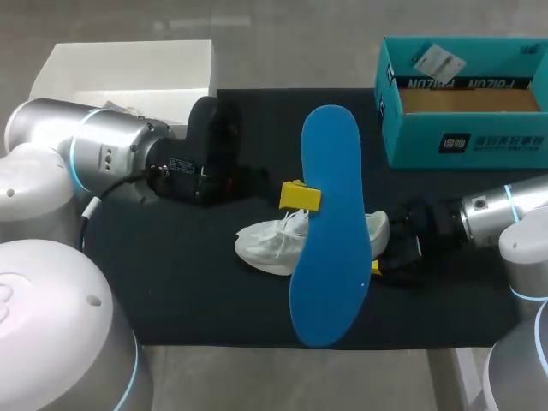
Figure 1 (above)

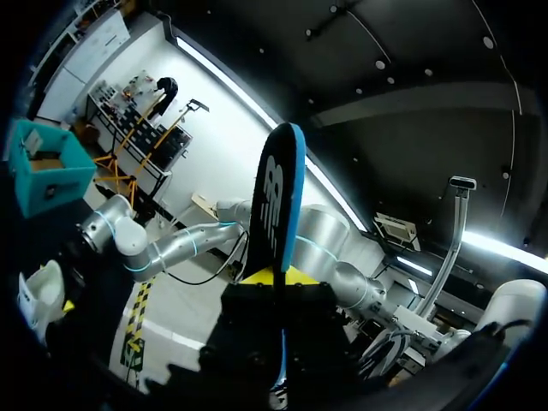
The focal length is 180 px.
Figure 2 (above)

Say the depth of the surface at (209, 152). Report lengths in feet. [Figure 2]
9.2ft.
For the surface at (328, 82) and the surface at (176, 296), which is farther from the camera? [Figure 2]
The surface at (328, 82).
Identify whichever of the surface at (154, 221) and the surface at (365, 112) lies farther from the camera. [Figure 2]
The surface at (154, 221).
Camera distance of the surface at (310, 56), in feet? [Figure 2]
6.4ft.
